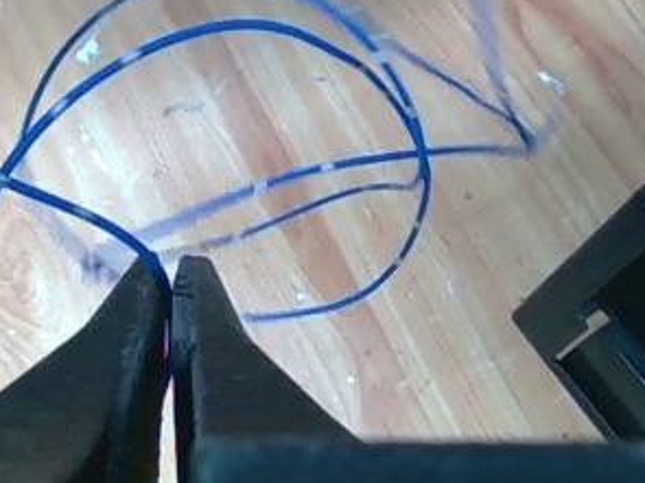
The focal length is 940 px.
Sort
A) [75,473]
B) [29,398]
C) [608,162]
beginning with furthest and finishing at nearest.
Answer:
[608,162] → [29,398] → [75,473]

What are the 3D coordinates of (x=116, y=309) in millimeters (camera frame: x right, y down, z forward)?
(-26, 8, 117)

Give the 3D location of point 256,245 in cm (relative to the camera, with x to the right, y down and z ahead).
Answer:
(-2.2, 0.1, 30.3)

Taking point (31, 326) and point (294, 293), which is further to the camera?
point (31, 326)

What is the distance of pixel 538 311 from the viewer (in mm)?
237

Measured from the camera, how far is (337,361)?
0.957 feet

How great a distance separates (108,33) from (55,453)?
0.910 ft

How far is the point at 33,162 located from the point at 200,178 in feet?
0.22

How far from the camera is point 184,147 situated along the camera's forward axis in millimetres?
315

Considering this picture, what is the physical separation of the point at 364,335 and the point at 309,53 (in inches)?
3.60

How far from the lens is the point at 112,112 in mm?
325

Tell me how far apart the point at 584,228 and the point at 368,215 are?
0.205ft

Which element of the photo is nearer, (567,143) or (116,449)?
(116,449)

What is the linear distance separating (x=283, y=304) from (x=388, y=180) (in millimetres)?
51

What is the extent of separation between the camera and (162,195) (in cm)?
31.6

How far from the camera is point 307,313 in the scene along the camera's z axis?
0.968ft

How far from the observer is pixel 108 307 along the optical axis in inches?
4.68

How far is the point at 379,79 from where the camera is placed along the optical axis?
11.65 inches

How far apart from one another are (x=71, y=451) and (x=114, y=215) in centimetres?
25.3

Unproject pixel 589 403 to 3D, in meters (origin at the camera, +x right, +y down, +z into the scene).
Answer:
(0.062, 0.038, 0.236)

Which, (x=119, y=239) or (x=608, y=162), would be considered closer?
(x=608, y=162)

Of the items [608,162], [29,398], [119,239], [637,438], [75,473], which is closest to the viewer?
[75,473]

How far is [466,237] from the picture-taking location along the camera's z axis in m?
0.28
